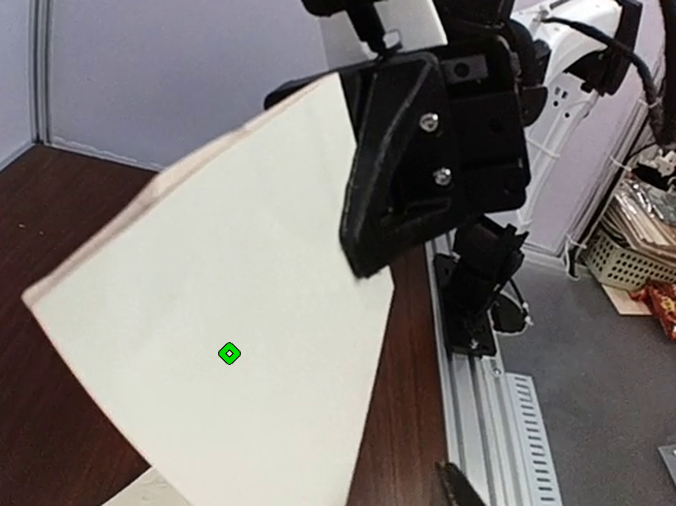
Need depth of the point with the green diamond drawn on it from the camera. 70 mm
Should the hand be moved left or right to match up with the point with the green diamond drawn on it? left
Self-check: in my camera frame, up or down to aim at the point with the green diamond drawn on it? up
